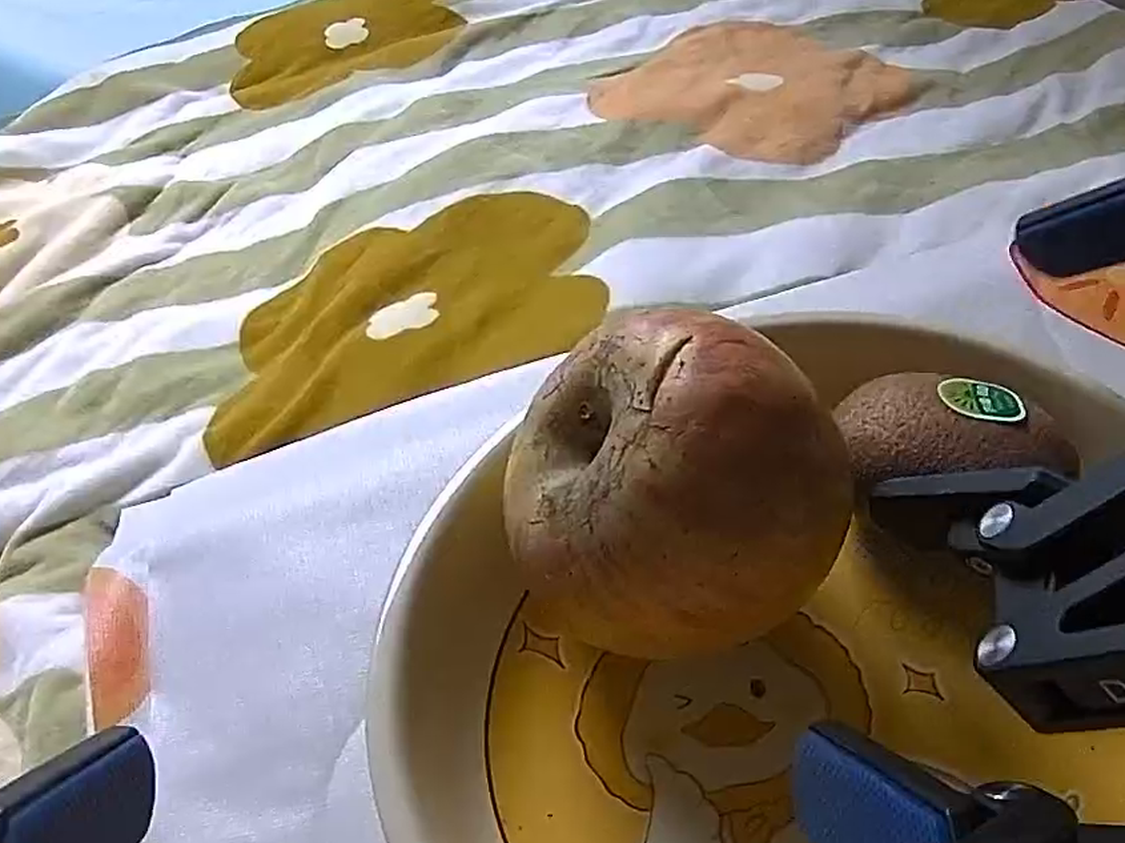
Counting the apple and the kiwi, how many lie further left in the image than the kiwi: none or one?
one

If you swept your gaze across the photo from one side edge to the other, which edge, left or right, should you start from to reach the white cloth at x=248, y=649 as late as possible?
right

